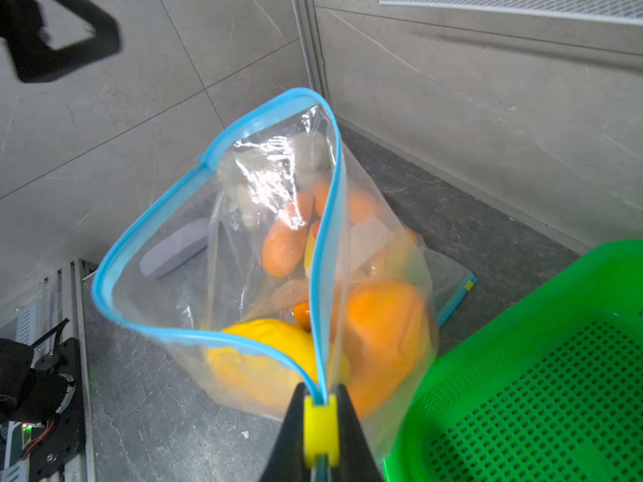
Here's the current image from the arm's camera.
From the viewpoint of this photo, the basket at pixel (579, 376) is 29.7 centimeters away.
The scene depth at the slider at pixel (320, 426) is 7.1 centimeters.
Pixel (582, 455) appears at a camera distance of 26.1 centimeters.
From the basket at pixel (579, 376) to the slider at pixel (320, 426) it is 38.0 centimeters.
Checking pixel (148, 434) against pixel (503, 412), the one with less depth is pixel (503, 412).
The z-distance from the camera to pixel (449, 23) is 39.5 centimeters.
